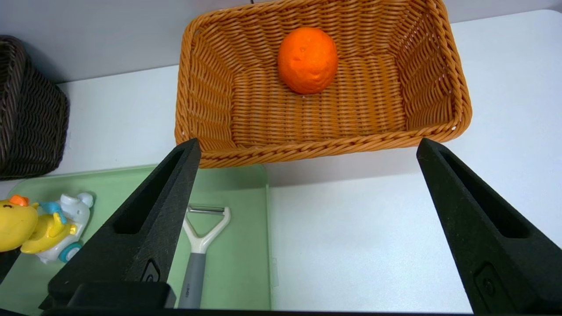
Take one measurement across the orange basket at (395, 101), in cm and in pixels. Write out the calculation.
Real size ≈ 29.4 cm
Edge pixels: (177, 93), (459, 59)
Size in pixels = √((459 − 177)² + (93 − 59)²) = 284 px
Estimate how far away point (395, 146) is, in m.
0.266
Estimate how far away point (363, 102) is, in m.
0.364
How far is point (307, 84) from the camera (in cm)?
33.3
